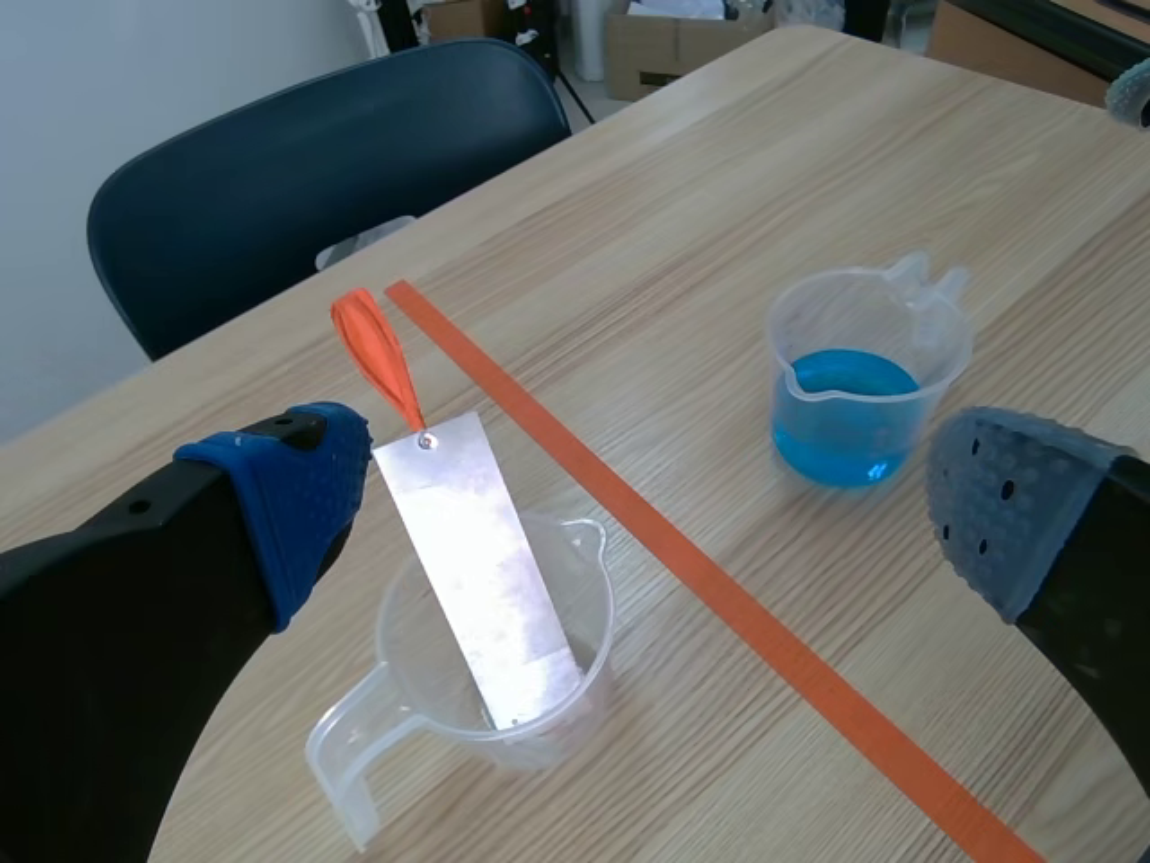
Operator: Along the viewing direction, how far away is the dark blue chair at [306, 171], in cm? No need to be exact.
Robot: Looking through the camera, the dark blue chair at [306, 171] is about 63 cm away.
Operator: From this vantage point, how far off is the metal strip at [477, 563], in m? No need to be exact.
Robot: From the viewpoint of this photo, the metal strip at [477, 563] is 0.29 m away.
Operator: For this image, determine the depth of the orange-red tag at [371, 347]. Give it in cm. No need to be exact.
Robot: Seen from the camera, the orange-red tag at [371, 347] lies at a depth of 26 cm.
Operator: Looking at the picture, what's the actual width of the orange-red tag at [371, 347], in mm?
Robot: The orange-red tag at [371, 347] has a width of 16 mm.
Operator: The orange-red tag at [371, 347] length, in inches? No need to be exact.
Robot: Measured end to end, the orange-red tag at [371, 347] is approximately 2 in.
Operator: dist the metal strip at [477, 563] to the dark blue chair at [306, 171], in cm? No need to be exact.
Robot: The actual distance between the metal strip at [477, 563] and the dark blue chair at [306, 171] is close to 49 cm.
